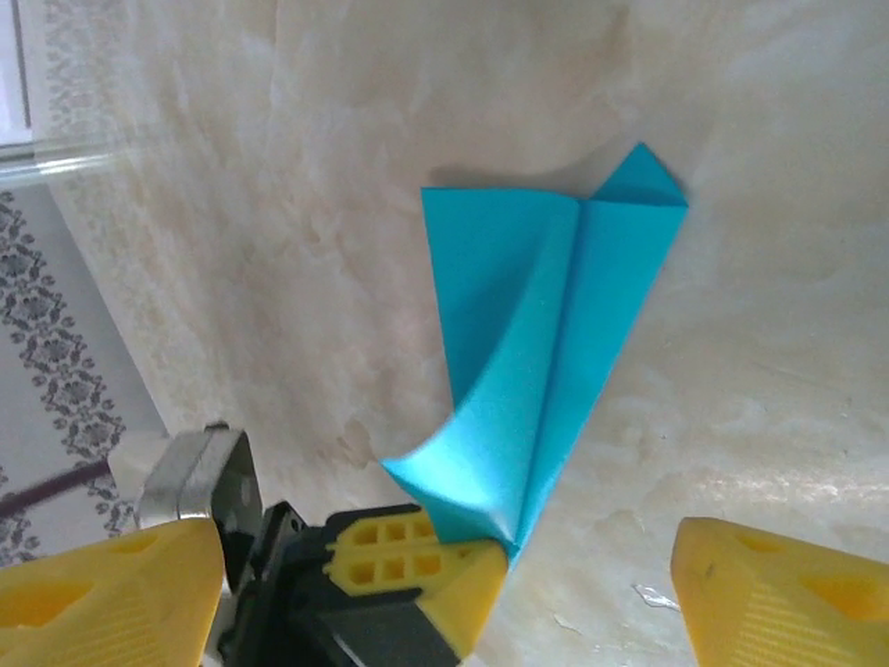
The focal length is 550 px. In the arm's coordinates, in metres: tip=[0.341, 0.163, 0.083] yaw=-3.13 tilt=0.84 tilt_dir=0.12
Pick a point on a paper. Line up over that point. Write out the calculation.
Paper: at (547, 292)
Where the gripper would land: (663, 381)
Error right in the picture ≈ -0.034 m
Error up in the picture ≈ 0.014 m
Picture right, in the arm's axes = (cos(yaw), sin(yaw)) = (cos(-3.13), sin(-3.13)) = (-1.000, -0.012)
Picture up, in the arm's axes = (-sin(yaw), cos(yaw)) = (0.012, -1.000)
Move = error right * picture right + error up * picture up = -0.034 * (-1.000, -0.012) + 0.014 * (0.012, -1.000) = (0.034, -0.014) m
Goal = tip + move = (0.341, 0.163) + (0.034, -0.014) = (0.375, 0.149) m
Distance to move = sqrt(0.034^2 + (-0.014)^2) = 0.037 m
Lined up before the move (within 0.02 m)? 0.037 >= 0.02, so no
